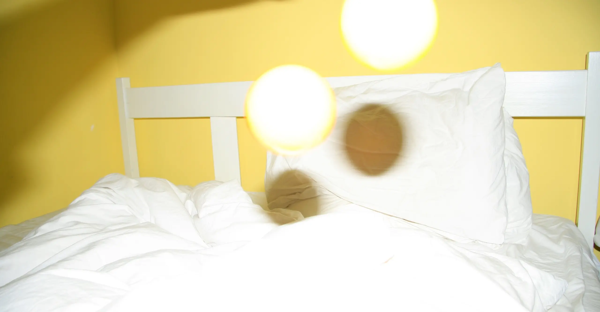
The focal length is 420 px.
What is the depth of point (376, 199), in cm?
86.2
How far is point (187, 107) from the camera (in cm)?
133.5
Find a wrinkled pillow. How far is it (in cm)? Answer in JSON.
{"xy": [411, 154], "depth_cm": 85.0}
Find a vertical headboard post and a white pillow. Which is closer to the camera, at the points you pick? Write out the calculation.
Vertical headboard post: at (127, 129), depth ≈ 146.9 cm
White pillow: at (512, 194), depth ≈ 87.3 cm
Depths: 87.3 < 146.9
Answer: white pillow
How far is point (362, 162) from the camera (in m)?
0.887
